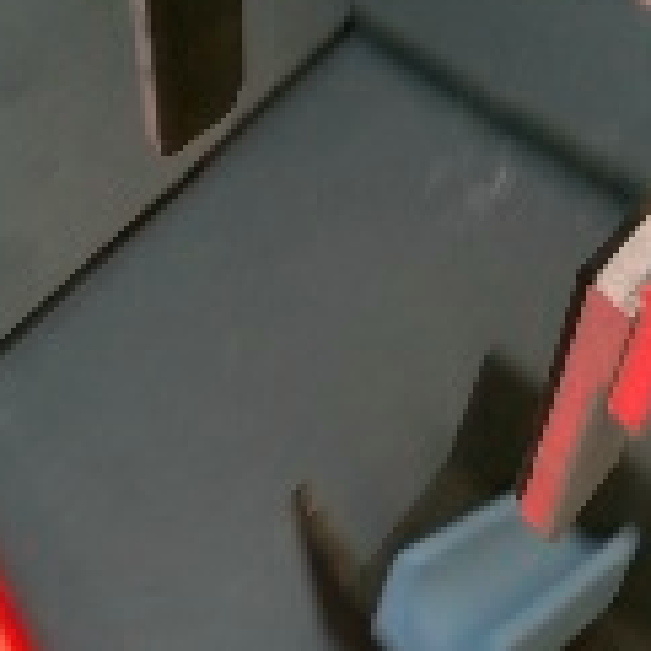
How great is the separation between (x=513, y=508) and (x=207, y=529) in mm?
136

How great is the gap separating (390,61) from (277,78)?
0.067 meters

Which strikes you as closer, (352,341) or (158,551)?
(158,551)

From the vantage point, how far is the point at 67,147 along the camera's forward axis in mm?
445

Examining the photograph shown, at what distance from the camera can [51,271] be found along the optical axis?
1.439 ft

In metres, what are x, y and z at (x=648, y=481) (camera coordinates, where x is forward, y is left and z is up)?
(0.302, -0.116, -0.042)

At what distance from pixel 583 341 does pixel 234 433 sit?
0.936 feet

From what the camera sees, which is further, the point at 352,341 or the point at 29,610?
the point at 352,341

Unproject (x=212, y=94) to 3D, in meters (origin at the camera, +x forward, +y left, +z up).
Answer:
(0.148, 0.020, 0.030)

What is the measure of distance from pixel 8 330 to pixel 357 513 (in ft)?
0.657

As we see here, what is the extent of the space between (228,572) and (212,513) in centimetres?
2.4

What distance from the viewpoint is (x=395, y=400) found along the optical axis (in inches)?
15.07

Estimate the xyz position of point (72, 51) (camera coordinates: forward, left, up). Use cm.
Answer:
(44.9, 13.2, 10.7)

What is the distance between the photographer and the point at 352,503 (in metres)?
0.357

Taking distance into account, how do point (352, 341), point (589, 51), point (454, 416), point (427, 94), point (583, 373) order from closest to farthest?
1. point (583, 373)
2. point (454, 416)
3. point (352, 341)
4. point (589, 51)
5. point (427, 94)

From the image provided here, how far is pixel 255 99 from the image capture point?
492 mm

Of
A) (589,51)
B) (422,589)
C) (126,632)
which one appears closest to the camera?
(422,589)

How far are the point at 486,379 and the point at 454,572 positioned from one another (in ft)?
0.315

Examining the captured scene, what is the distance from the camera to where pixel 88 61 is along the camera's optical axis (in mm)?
452

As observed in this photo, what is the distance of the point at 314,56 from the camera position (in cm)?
51.4

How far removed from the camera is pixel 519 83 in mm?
455

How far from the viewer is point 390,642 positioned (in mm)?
252

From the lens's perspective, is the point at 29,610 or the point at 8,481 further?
the point at 8,481
